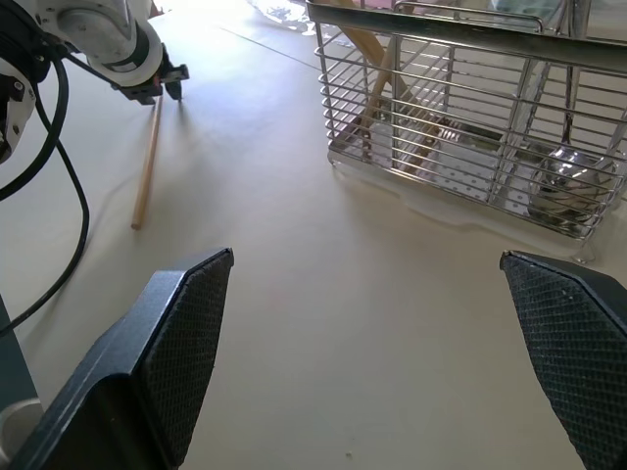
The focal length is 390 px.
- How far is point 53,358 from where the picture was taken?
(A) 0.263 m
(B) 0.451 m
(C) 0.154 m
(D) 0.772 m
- A
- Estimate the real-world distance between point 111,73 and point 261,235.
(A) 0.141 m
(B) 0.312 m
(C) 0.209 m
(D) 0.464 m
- C
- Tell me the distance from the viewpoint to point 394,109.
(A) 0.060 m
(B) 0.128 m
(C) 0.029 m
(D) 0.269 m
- D
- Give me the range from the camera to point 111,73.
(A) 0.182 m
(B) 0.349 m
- B
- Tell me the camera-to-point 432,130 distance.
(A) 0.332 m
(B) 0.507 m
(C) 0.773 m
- A
